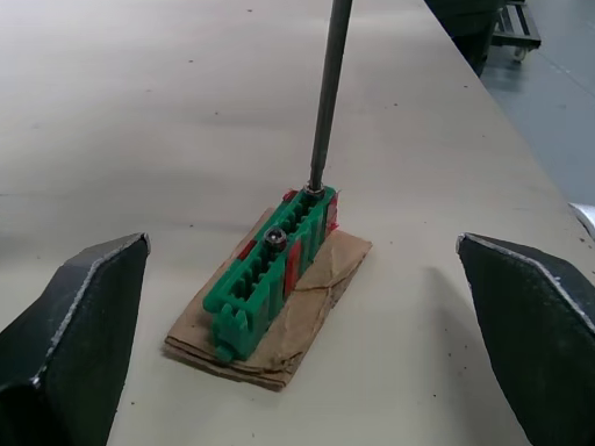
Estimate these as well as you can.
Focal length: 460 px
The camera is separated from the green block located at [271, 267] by 0.10 m.
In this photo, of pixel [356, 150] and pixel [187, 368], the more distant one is pixel [356, 150].
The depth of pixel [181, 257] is 0.11 m.
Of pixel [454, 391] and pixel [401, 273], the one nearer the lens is pixel [454, 391].
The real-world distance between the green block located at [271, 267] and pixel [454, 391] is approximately 0.04 m.
